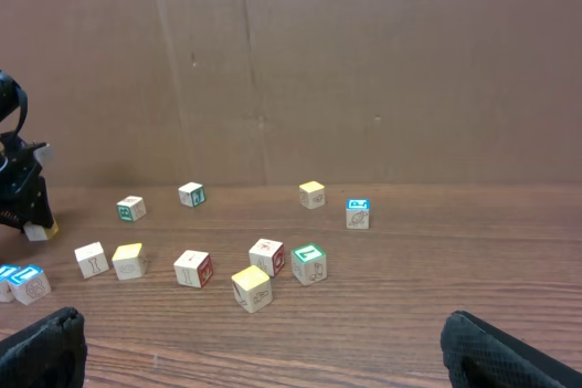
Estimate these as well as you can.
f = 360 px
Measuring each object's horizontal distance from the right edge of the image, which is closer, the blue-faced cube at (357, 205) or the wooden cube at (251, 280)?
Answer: The blue-faced cube
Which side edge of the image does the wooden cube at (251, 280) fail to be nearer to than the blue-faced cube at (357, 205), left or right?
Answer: Right
